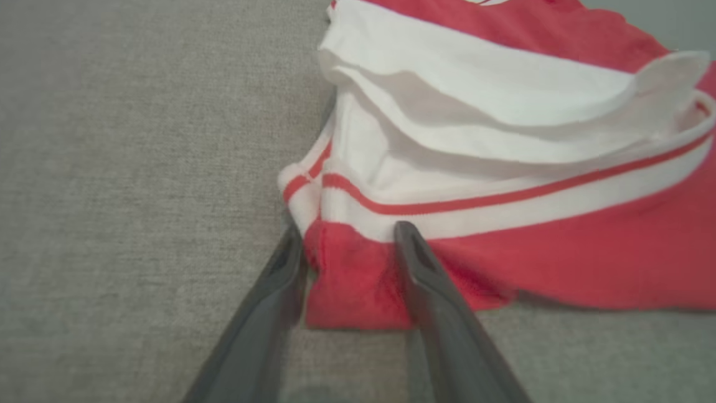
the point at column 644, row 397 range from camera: 9.2cm
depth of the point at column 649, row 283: 10.5cm
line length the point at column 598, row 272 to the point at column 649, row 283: 2.0cm
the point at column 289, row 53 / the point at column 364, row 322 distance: 13.7cm
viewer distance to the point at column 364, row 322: 8.8cm
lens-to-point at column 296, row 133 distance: 12.5cm
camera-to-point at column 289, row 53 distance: 15.8cm
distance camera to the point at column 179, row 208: 9.8cm
